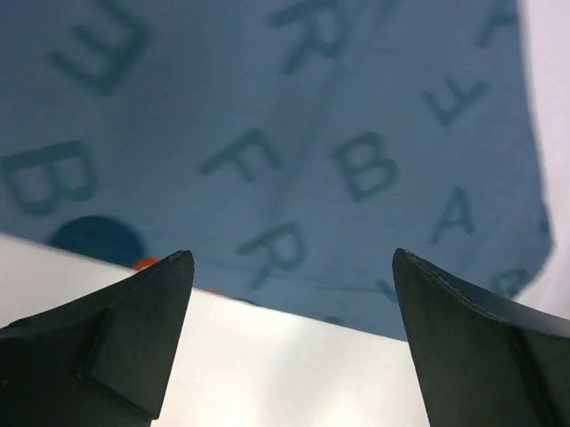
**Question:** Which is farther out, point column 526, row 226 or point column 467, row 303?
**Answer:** Point column 526, row 226 lies farther out.

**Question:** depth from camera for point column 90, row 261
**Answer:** Approximately 257 mm.

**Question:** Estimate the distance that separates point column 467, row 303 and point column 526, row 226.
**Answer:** Roughly 343 mm.

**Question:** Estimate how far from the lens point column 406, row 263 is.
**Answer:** Estimated at 132 mm.

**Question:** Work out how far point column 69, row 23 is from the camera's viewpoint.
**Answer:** It's roughly 219 mm from the lens.

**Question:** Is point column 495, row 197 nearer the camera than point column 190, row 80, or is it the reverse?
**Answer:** Should be point column 190, row 80.

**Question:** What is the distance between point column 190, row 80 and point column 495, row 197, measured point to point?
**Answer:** Roughly 302 mm in a straight line.

